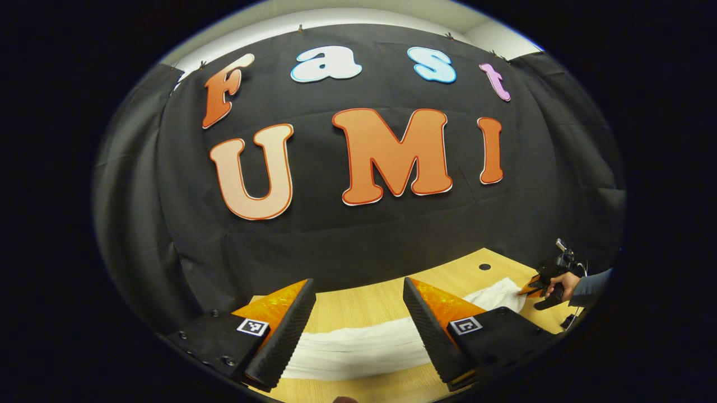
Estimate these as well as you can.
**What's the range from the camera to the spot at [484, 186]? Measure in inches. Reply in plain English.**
Around 24.1 inches.

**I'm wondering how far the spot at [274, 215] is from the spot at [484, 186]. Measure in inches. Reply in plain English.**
Around 32.2 inches, point to point.

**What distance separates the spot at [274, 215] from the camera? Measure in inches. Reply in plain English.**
Roughly 21.3 inches from the viewpoint.

